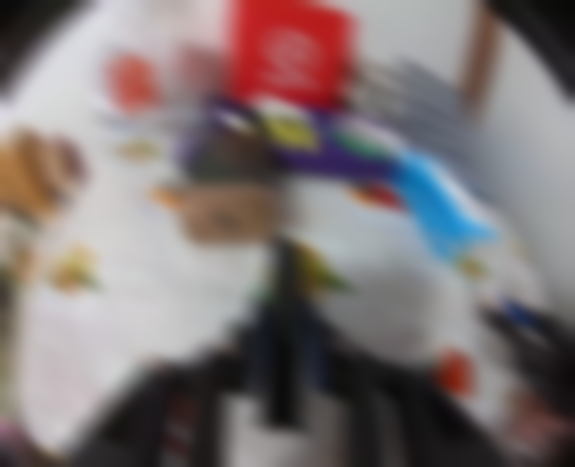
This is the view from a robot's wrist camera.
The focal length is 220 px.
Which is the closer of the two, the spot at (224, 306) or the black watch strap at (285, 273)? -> The black watch strap at (285, 273) sits closer.
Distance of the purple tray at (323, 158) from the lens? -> The depth is 263 mm.
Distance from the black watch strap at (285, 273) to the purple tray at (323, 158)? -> Estimated: 190 mm.
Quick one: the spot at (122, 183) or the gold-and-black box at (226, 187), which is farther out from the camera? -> It would be the spot at (122, 183).
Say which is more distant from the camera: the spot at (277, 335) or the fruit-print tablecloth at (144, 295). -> That would be the fruit-print tablecloth at (144, 295).
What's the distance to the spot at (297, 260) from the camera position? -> Roughly 143 mm.
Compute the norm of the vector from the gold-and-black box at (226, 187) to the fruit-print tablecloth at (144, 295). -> It comes to 116 mm.
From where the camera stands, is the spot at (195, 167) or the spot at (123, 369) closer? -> Pretty sure it's the spot at (123, 369).
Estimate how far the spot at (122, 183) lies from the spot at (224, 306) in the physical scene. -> They're about 249 mm apart.
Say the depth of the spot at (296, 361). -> Somewhere near 101 mm.
